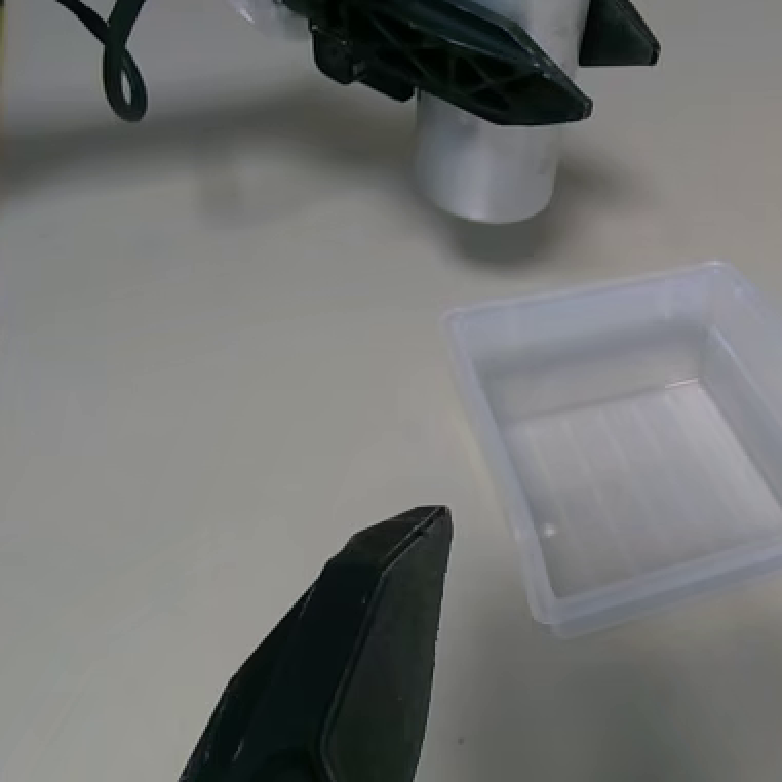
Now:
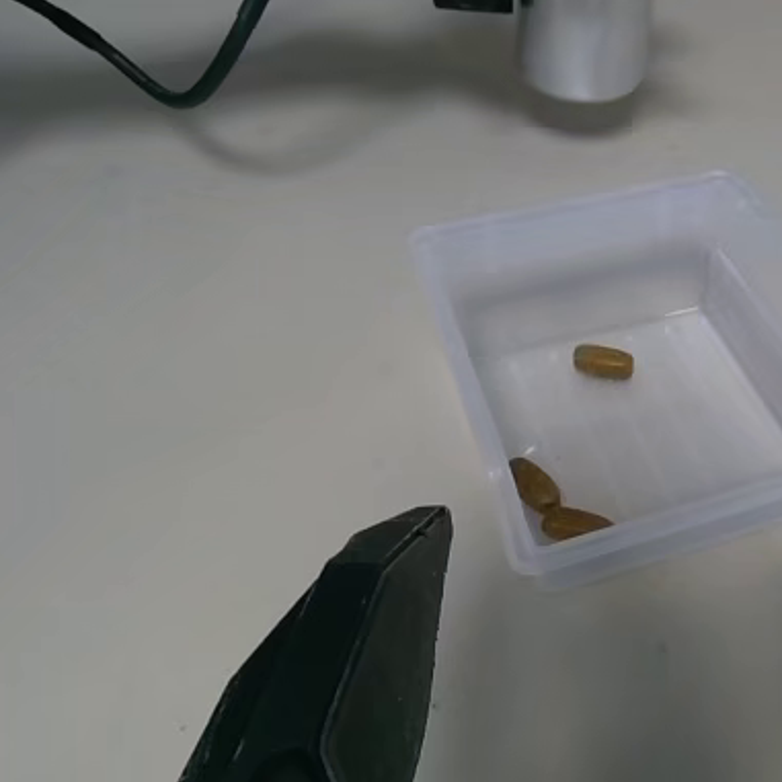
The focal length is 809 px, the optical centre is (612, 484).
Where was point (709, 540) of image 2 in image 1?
[709, 594]
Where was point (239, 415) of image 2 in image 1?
[276, 474]
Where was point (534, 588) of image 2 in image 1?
[551, 636]
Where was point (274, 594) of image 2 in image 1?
hidden
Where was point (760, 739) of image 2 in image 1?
[757, 775]
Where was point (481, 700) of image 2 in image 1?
[504, 739]
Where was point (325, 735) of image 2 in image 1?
on the gripper
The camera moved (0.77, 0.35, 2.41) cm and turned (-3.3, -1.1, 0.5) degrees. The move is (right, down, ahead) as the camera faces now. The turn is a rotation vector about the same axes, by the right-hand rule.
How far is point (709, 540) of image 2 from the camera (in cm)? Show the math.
Match in image 1: (709, 594)
Lens distortion: small
Corrected for the turn = (709, 594) rotated by (3.3, 1.1, -0.5) degrees = (725, 546)
Disparity in x = 725 - 709 = 16 px
Pixels from centre = 725 - 612 = 113 px
Depth = (focal length * move right - pixels from centre * move ahead) / disparity = (809 * 0.77 - 113 * 2.41) / 16 = (622.93 - 272.33) / 16 = 350.6 / 16 = 21.9 cm
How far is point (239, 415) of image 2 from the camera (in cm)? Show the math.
Match in image 1: (276, 474)
Lens distortion: small
Corrected for the turn = (276, 474) rotated by (3.3, 1.1, -0.5) degrees = (293, 430)
Disparity in x = 293 - 239 = 54 px
Pixels from centre = 293 - 612 = -319 px
Depth = (focal length * move right - pixels from centre * move ahead) / disparity = (809 * 0.77 - (-319) * 2.41) / 54 = (622.93 - (-768.79)) / 54 = 1391.72 / 54 = 25.8 cm
